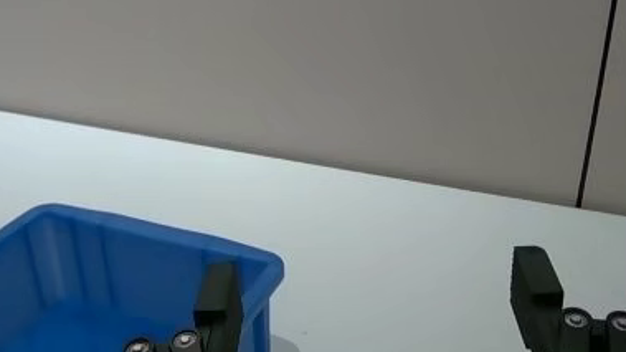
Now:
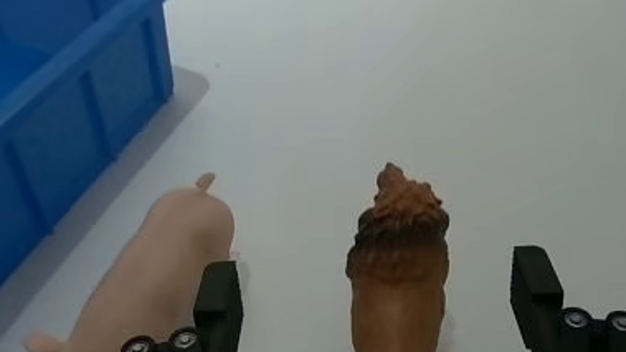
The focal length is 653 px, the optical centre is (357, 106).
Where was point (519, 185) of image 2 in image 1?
out of view
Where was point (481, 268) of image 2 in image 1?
out of view
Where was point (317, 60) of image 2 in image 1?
[393, 324]
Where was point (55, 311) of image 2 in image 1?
out of view
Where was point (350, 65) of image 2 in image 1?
[423, 329]
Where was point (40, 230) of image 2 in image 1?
out of view
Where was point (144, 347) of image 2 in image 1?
on the gripper
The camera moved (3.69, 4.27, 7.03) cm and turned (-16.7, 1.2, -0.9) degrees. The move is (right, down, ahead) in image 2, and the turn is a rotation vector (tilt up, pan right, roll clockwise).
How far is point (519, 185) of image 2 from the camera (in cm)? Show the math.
Match in image 1: out of view, so can't triangulate
Depth by eye: about 31.4 cm
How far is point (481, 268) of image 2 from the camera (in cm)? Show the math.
Match in image 1: out of view, so can't triangulate
Depth by eye: about 27.7 cm
